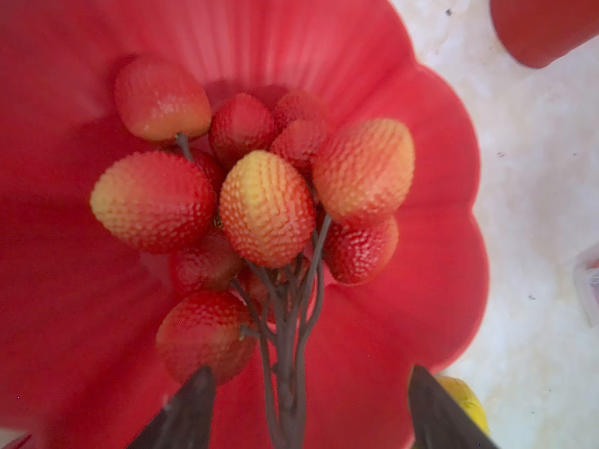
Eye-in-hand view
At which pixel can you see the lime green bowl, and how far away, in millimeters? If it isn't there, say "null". null
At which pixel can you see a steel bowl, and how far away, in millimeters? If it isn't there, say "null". null
What left-right and up-down translation of the end effector aligns it with the fruit bowl at x=4, y=275, leaving depth alone? If it isn't there, say "null". left: 115 millimetres; up: 23 millimetres
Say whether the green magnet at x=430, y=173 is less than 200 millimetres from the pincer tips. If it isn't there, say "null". null
